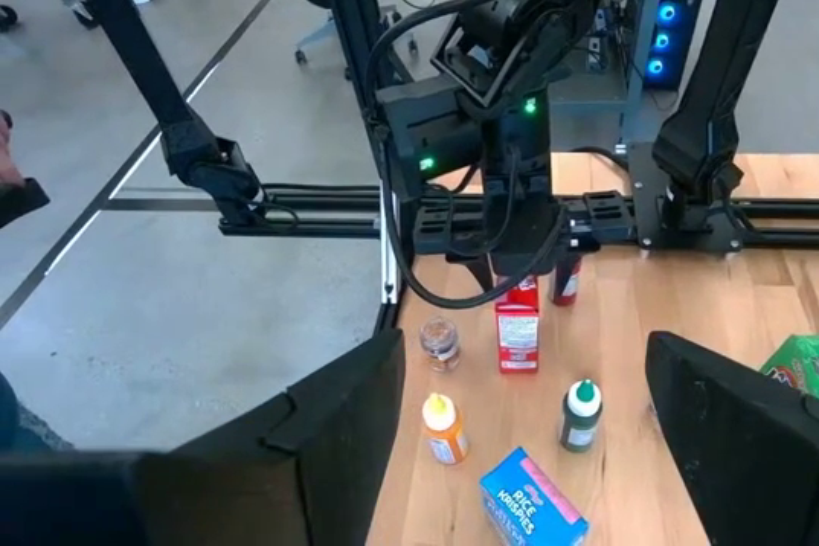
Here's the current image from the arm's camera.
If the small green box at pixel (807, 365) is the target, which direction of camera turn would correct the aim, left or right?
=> Right.
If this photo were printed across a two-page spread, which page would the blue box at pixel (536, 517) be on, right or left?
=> Right.
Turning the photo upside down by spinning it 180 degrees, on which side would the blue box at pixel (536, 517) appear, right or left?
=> Left.
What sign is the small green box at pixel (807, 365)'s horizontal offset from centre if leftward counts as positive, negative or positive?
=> Negative.
